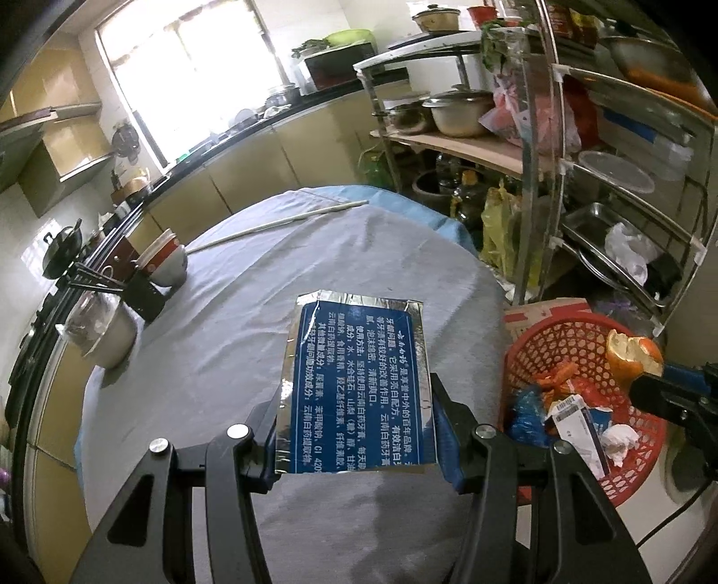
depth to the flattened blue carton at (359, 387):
0.09 m
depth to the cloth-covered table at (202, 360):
0.34 m
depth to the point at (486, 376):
0.21 m
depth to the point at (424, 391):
0.09 m
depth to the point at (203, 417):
0.28 m
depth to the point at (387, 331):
0.10 m
